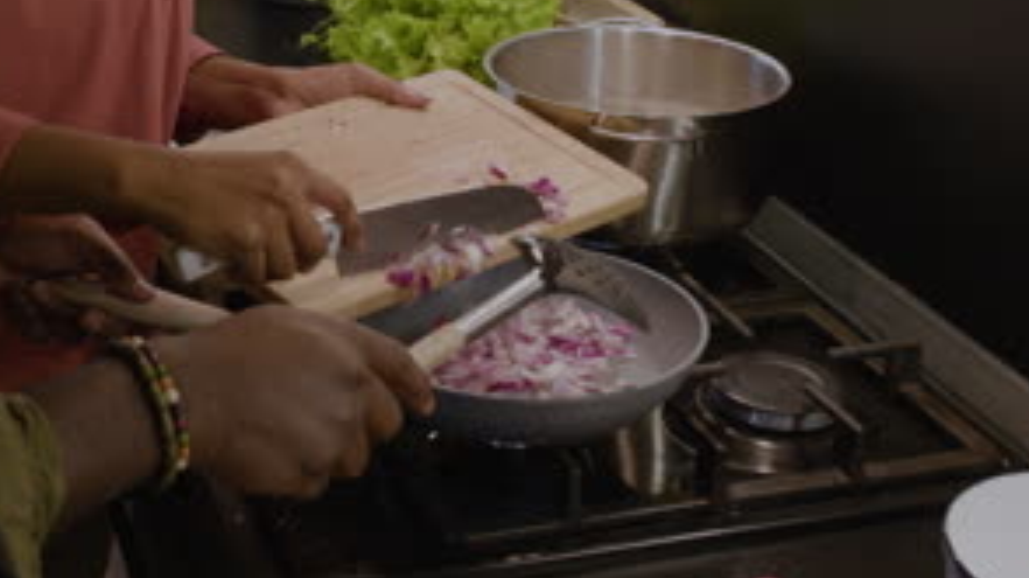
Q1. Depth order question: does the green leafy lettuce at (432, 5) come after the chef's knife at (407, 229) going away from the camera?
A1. Yes.

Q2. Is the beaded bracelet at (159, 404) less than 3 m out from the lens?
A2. Yes.

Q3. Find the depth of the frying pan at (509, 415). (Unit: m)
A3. Approximately 1.418 m.

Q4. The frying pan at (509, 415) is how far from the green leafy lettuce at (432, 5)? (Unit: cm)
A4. Approximately 69.8 cm.

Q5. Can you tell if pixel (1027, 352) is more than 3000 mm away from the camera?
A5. No.

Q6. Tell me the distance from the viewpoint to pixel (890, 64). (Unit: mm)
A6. Approximately 1718 mm.

